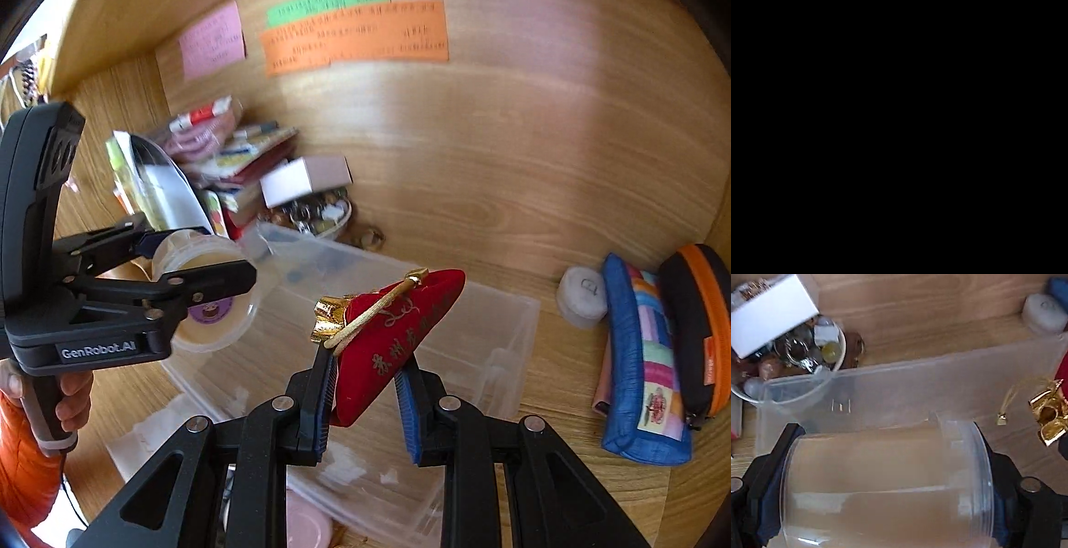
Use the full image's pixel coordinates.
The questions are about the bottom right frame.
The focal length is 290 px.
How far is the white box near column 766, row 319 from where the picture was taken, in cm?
approximately 17.8 cm
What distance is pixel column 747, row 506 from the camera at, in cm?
approximately 7.2 cm
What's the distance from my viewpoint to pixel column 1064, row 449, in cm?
approximately 13.7 cm
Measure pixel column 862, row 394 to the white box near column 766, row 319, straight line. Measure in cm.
approximately 8.8 cm
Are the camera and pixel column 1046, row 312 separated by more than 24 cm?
yes
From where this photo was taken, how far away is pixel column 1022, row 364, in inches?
approximately 9.0 in
